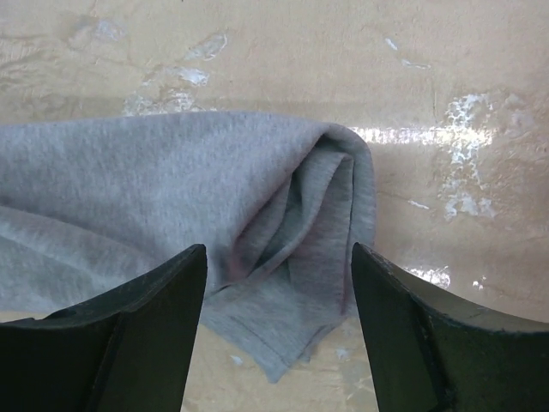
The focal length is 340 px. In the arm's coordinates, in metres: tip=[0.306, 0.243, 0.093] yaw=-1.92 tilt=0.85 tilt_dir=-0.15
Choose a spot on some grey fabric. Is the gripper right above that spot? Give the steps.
Grey fabric: pixel (105, 197)
Where the gripper would land: (291, 242)
Gap right in the image ≈ -0.104 m
Gap up in the image ≈ 0.024 m
Image right, in the arm's axes = (cos(yaw), sin(yaw)) = (cos(-1.92), sin(-1.92)) = (-0.342, -0.940)
Image up, in the arm's axes = (-sin(yaw), cos(yaw)) = (0.940, -0.342)
Move = gap right × image right + gap up × image up = -0.104 × (-0.342, -0.940) + 0.024 × (0.940, -0.342) = (0.058, 0.090) m
Target = tip + move = (0.306, 0.243) + (0.058, 0.090) = (0.364, 0.333) m
Length of the move = √(0.058² + 0.090²) = 0.107 m
Lined up (within 0.02 m)? 0.107 ≥ 0.02, so no
